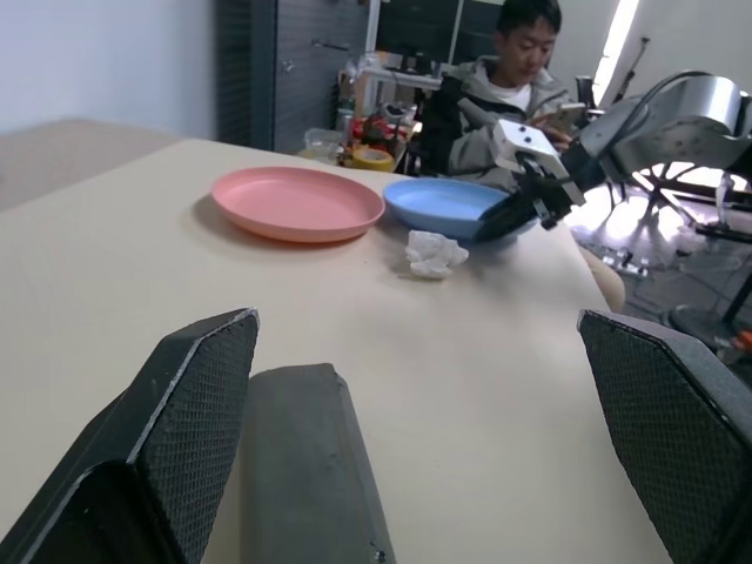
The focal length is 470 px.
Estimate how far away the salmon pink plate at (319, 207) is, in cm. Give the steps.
True span ~ 19.1 cm
Edges: (213, 195), (381, 214)
Span in the image = sqrt((381 - 213)**2 + (214 - 195)**2) = 169 px
Distance from the camera = focal length * true span / span in the image = 470 * 19.1 / 169 = 53.1 cm
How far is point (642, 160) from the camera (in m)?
0.433
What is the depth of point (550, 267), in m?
0.520
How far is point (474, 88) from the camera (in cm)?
130.6
